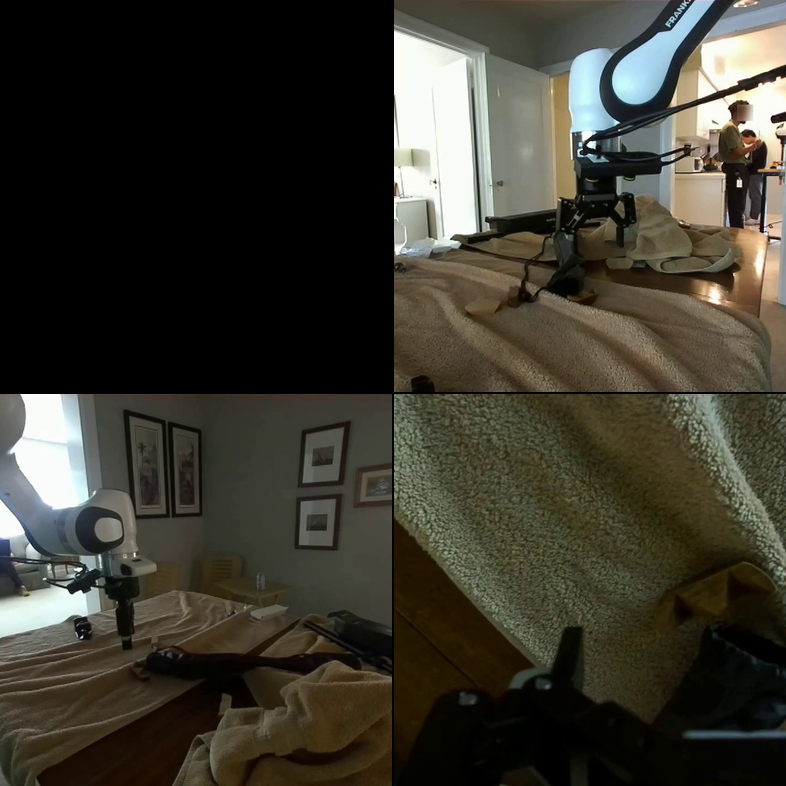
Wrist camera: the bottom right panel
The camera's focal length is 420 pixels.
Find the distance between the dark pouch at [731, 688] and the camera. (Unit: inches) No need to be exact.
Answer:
10 inches
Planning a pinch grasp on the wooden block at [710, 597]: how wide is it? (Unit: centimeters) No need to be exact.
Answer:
3 centimeters
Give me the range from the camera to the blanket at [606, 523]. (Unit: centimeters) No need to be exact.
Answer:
26 centimeters
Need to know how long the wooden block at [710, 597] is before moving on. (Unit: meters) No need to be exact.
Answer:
0.07 meters
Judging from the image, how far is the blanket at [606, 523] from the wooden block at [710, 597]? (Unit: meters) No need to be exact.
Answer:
0.08 meters
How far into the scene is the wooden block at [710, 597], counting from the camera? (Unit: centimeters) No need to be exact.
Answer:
25 centimeters
